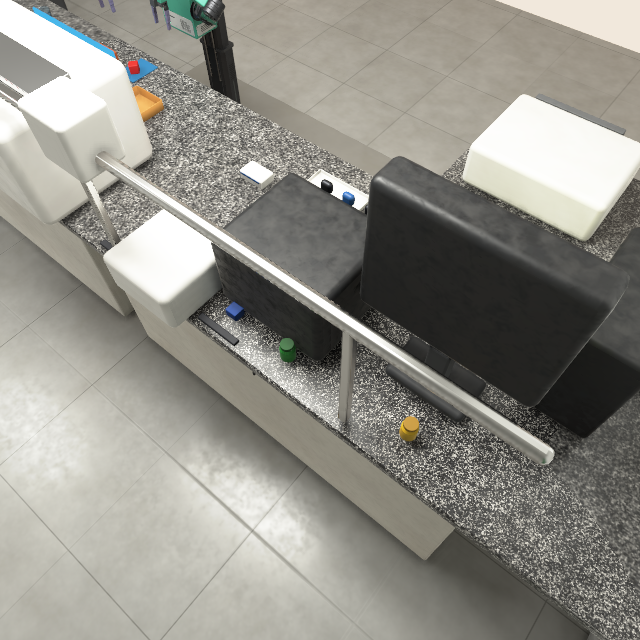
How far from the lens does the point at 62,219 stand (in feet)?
7.923

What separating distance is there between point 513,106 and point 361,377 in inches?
57.87

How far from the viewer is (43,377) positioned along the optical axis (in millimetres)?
2997

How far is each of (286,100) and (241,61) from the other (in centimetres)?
66.6

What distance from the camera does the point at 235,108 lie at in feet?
9.275

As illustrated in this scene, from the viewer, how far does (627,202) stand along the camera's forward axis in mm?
2441

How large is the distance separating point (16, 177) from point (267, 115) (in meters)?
2.424

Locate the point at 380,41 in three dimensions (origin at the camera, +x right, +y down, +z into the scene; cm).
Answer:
(52.8, -242.8, 474.1)

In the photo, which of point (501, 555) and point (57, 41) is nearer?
point (501, 555)

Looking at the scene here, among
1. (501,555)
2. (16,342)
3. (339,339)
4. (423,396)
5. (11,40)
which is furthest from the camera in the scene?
(16,342)

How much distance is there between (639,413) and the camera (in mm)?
1895

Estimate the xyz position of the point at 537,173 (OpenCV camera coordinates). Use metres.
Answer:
(0.895, -0.603, 2.236)

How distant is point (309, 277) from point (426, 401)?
60.2cm

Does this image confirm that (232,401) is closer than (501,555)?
No

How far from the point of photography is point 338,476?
2.459 metres

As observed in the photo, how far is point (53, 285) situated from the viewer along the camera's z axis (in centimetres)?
333.8

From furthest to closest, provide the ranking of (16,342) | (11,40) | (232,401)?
(16,342) → (232,401) → (11,40)

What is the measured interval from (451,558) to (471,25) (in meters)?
4.486

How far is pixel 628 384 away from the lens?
152.0cm

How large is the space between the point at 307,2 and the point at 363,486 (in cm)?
463.7

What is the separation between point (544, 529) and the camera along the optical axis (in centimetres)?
169.0

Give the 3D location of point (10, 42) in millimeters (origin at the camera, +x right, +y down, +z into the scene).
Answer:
(-1259, -1129, 2212)

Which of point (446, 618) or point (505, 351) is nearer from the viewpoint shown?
point (505, 351)
